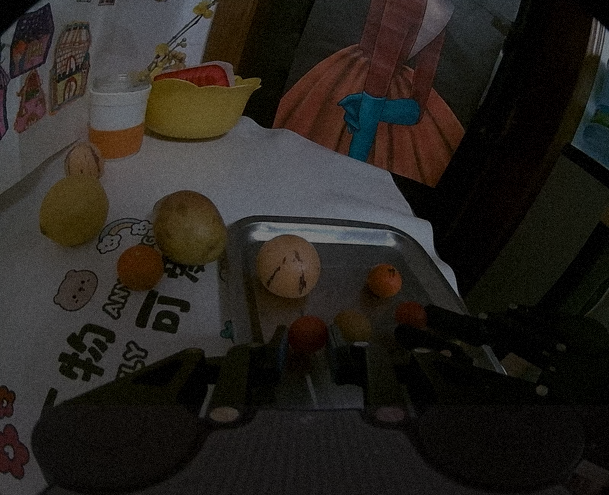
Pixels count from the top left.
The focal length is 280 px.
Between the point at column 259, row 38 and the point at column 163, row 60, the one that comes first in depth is the point at column 163, row 60.
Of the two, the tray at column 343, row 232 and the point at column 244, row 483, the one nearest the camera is the point at column 244, row 483.
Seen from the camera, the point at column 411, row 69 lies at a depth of 0.62m.
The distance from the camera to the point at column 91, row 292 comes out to 0.15m.
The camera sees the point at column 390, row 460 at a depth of 0.04m.
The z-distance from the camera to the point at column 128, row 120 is 0.25m.
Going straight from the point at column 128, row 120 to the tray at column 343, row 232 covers 0.29m.
